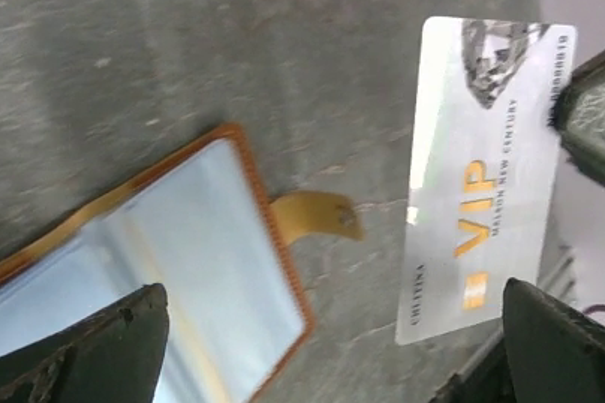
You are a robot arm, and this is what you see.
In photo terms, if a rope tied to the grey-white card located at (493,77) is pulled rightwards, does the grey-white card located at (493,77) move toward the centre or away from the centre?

away from the centre

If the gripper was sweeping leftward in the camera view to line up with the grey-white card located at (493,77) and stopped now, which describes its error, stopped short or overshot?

overshot

